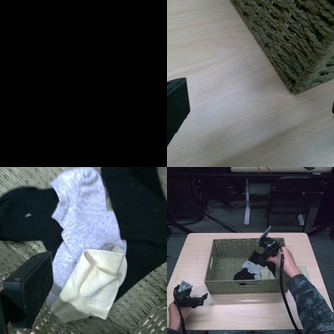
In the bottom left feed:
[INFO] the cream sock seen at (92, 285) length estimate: 11 cm
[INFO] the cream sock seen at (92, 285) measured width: 6 cm
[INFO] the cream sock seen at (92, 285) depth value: 17 cm
